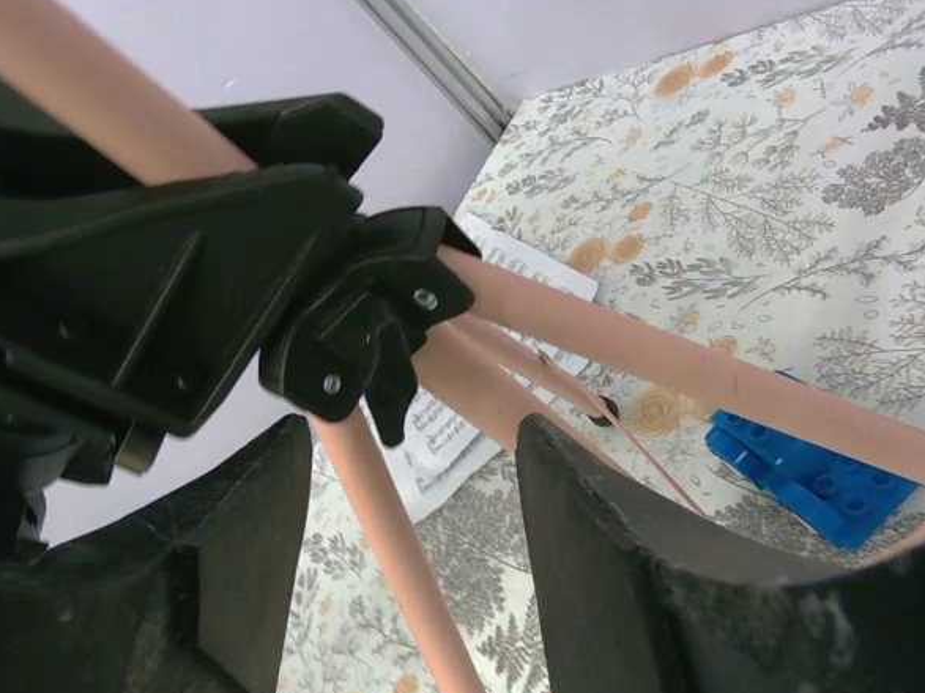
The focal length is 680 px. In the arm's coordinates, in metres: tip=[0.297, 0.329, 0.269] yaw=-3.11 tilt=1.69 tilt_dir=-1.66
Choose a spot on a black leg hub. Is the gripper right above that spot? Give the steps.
Black leg hub: pixel (364, 323)
Where the gripper would land: (412, 430)
Offset right in the picture: about 0.003 m
Offset up in the picture: about 0.020 m
Picture right, in the arm's axes = (cos(yaw), sin(yaw)) = (cos(-3.11), sin(-3.11)) = (-1.000, -0.032)
Picture up, in the arm's axes = (-sin(yaw), cos(yaw)) = (0.032, -1.000)
Move = offset right * picture right + offset up * picture up = 0.003 * (-1.000, -0.032) + 0.020 * (0.032, -1.000) = (-0.002, -0.020) m
New position = tip + move = (0.297, 0.329) + (-0.002, -0.020) = (0.295, 0.309) m
Length of the move = sqrt((-0.002)^2 + (-0.020)^2) = 0.02010 m
Lined up (within 0.02 m)? 0.02010 >= 0.02, so no
